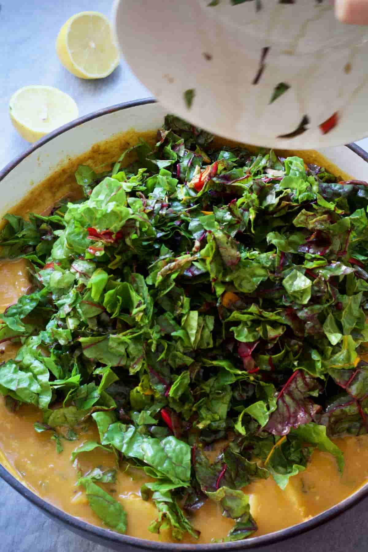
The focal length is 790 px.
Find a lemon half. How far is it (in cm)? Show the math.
Location: (40, 110)
Opposite edges: (10, 116), (76, 105)
Size in the image = √((76 - 10)² + (116 - 105)²) = 67 px
True size ≈ 5.8 cm
Distance = focal length × true size / size in the image = 790 × 5.8 / 67 = 68.4 cm
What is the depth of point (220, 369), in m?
0.529
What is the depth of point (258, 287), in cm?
52.6
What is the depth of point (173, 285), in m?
0.518
